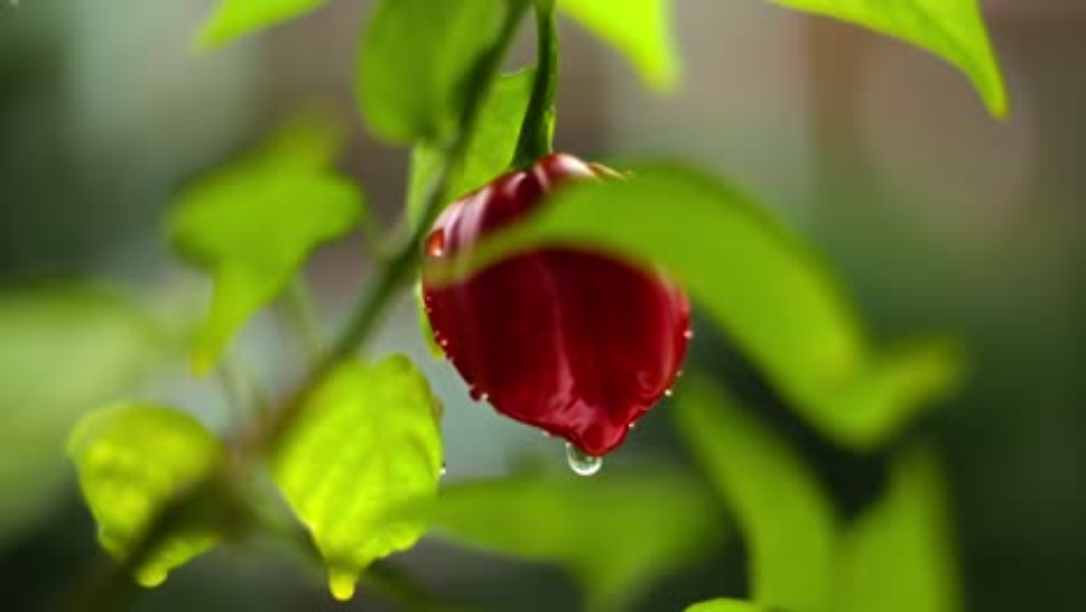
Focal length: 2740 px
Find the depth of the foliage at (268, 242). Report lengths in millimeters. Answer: 324 millimeters.
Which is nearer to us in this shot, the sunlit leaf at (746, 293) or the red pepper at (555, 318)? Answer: The sunlit leaf.
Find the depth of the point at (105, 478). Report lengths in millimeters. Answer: 292 millimeters.
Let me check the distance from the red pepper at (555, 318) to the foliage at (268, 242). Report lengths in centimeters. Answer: 4.1 centimeters.
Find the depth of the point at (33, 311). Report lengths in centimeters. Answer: 36.4 centimeters.
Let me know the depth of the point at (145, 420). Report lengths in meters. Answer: 0.298 meters.
